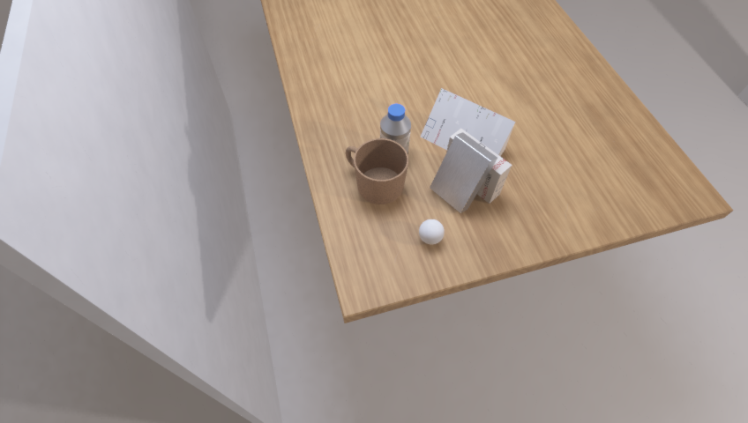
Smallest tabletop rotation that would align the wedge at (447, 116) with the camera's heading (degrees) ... 56 degrees
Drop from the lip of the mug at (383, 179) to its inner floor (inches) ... 2.9 in
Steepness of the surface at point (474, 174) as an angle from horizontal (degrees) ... 67 degrees
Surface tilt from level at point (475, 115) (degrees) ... 50 degrees
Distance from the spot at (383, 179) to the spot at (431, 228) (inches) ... 6.2 in
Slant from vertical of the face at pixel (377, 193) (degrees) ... 3 degrees
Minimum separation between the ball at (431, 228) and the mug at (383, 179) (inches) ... 3.0 in
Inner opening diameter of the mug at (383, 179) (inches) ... 3.5 in
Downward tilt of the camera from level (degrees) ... 58 degrees
